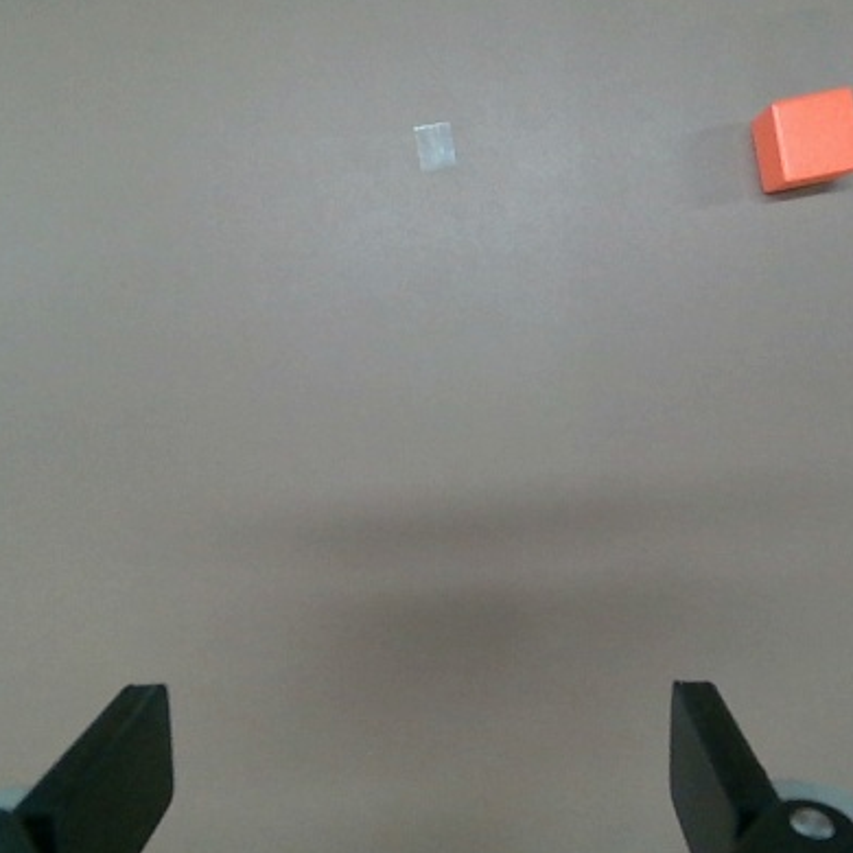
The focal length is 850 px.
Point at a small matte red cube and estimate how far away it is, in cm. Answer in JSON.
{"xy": [808, 138], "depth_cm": 51.3}
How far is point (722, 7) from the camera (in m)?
0.553
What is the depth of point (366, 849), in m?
0.602
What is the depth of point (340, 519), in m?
0.586
